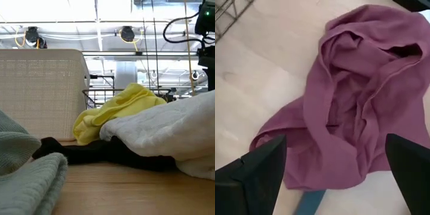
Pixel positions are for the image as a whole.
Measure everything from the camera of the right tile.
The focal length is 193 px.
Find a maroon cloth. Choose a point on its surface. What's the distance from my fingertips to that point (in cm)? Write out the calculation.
Where the fingertips would meet: pixel (335, 141), depth ≈ 10.9 cm
Maroon cloth: pixel (363, 89), depth ≈ 20.3 cm
Ahead = object depth - fingertip depth = 20.3 - 10.9 = 9.4 cm
Right of the fingertips ≈ 3.9 cm
Down from the fingertips ≈ -3.8 cm
Distance = sqrt(ahead^2 + right^2 + down^2) = sqrt(9.4^2 + 3.9^2 + (-3.8)^2) = 10.9 cm
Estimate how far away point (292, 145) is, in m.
0.193
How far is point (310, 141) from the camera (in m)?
0.191
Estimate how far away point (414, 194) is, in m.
0.080
